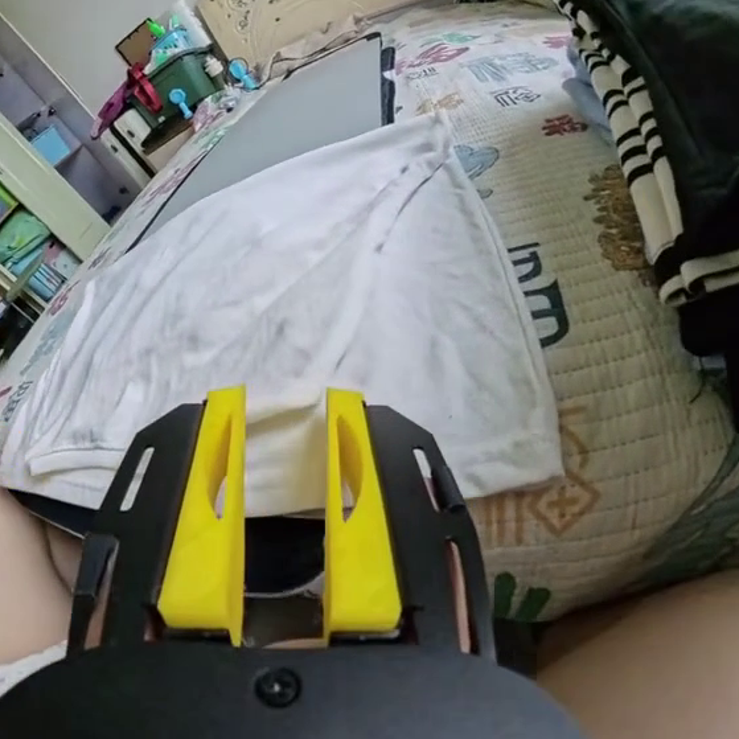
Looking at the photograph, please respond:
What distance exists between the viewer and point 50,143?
136.08 inches

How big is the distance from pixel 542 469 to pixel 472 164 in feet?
1.817

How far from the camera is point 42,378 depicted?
813mm

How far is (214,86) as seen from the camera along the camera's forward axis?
10.540ft

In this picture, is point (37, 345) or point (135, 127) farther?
point (135, 127)

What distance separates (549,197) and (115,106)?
4758 mm

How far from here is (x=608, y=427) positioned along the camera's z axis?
0.342m

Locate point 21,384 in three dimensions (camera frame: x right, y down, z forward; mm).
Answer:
(-1235, 26, 962)

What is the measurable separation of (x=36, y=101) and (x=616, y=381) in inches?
264.99

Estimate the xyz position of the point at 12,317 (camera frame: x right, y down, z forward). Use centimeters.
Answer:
(-412.8, -73.4, 307.6)

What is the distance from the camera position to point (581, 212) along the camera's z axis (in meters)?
0.485

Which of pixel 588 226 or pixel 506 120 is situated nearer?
pixel 588 226

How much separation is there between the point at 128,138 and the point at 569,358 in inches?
191.49

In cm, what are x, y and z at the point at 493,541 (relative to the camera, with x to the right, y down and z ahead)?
(13.4, 17.0, 35.5)

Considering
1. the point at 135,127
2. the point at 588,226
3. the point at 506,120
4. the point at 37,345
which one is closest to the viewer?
the point at 588,226

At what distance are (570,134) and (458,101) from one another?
37.2 centimetres

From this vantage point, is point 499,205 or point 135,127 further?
point 135,127

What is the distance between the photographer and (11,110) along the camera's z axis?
9.175ft

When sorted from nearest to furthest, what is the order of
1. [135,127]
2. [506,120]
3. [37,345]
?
[506,120]
[37,345]
[135,127]

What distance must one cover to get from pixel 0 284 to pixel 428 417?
16.577ft

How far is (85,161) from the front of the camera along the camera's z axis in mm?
4073

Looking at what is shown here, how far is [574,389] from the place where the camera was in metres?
0.370

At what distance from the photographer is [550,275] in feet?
1.470
